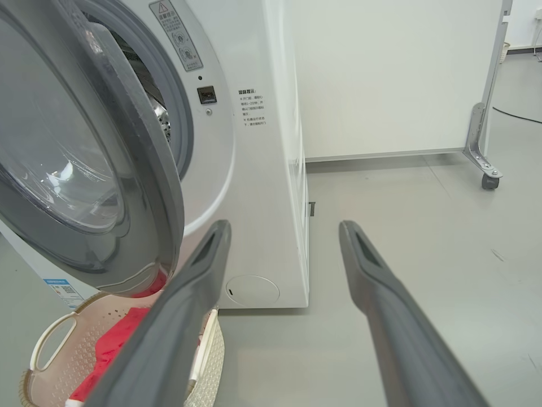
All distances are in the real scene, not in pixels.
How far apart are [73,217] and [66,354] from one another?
24.4cm

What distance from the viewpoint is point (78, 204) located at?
1.547 feet

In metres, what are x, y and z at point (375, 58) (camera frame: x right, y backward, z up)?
(0.315, -0.866, 0.439)

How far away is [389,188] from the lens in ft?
3.164

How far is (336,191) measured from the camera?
3.314 ft

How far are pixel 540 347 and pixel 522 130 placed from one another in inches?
44.68

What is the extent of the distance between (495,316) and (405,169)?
66.8 cm

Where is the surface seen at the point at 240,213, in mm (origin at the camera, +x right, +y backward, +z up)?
(-50, -447, -17)

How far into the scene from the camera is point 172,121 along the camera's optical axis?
0.391m

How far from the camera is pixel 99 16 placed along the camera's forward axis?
0.337 m

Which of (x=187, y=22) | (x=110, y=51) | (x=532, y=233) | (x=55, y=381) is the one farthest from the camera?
(x=532, y=233)

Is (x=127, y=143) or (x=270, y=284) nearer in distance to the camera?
(x=127, y=143)

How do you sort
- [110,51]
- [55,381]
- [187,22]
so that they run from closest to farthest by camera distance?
[110,51] → [187,22] → [55,381]

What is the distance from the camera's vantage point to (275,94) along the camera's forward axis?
0.347m

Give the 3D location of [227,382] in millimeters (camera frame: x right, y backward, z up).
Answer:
(-82, -484, -330)

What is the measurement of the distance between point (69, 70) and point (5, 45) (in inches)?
11.92

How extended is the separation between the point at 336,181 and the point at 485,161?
0.488 m

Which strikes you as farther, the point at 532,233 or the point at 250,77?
the point at 532,233

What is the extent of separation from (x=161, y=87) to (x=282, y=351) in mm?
491

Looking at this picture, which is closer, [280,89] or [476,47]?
[280,89]

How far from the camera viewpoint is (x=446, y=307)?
54.0cm

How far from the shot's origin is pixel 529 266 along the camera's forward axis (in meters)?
0.585

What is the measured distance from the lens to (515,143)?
1.104 meters
